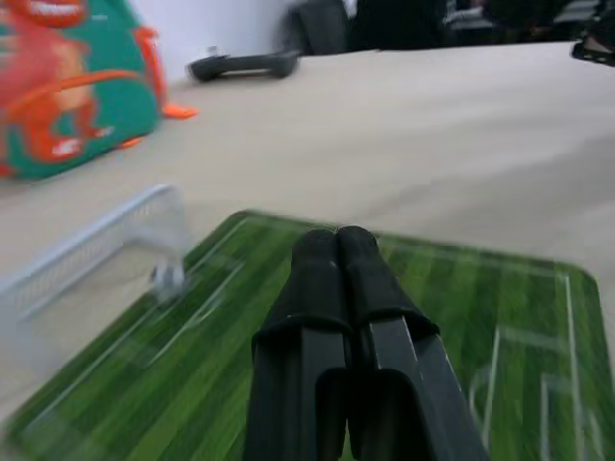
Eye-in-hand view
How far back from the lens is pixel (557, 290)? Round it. 0.19 m or so.
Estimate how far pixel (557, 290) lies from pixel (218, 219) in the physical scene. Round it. That's roughly 0.23 m.
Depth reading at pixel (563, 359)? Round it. It's about 0.16 m away.
